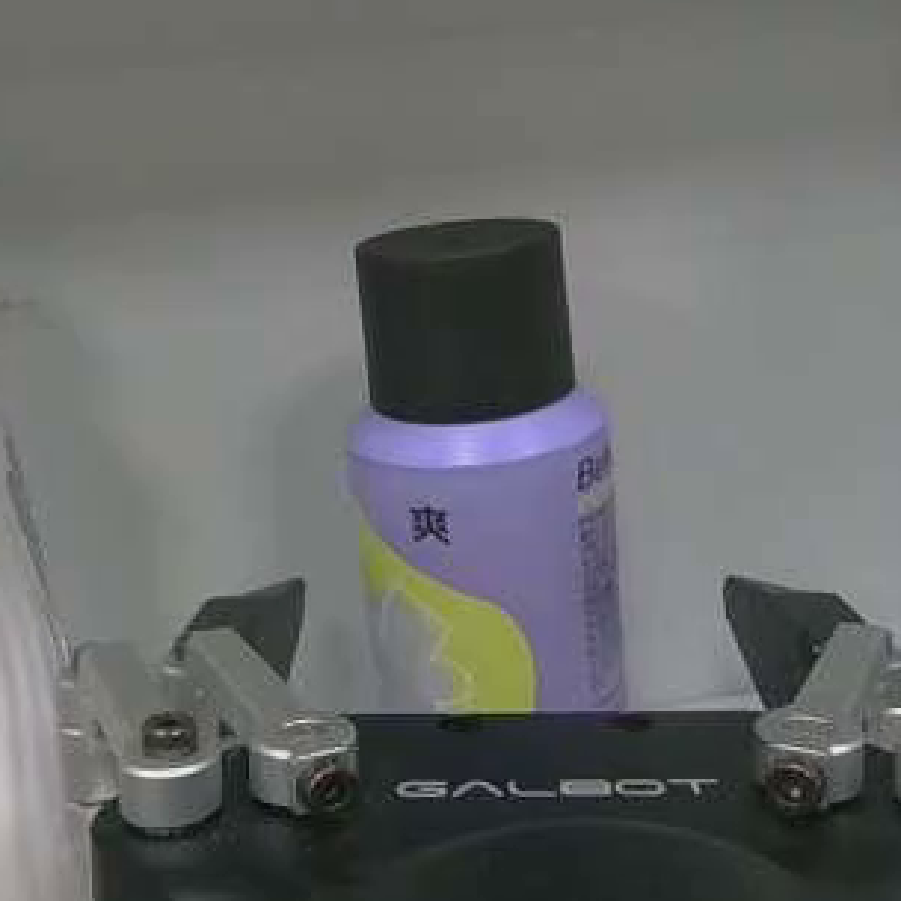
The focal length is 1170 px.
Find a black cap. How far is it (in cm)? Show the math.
Location: (463, 297)
Edge pixels: (366, 332), (566, 311)
Size in the image = √((566 − 366)² + (332 − 311)²) = 201 px
Real size ≈ 3.2 cm
Depth = focal length × real size ÷ size in the image = 1170 × 3.2 ÷ 201 = 18.6 cm
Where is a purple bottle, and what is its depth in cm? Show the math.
Location: (484, 446)
Edge pixels: (350, 478), (607, 461)
Size in the image = √((607 − 350)² + (478 − 461)²) = 258 px
Real size ≈ 4.1 cm
Depth = focal length × real size ÷ size in the image = 1170 × 4.1 ÷ 258 = 18.6 cm
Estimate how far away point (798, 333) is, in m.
0.244
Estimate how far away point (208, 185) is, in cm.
21.2
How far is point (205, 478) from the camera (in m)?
0.228
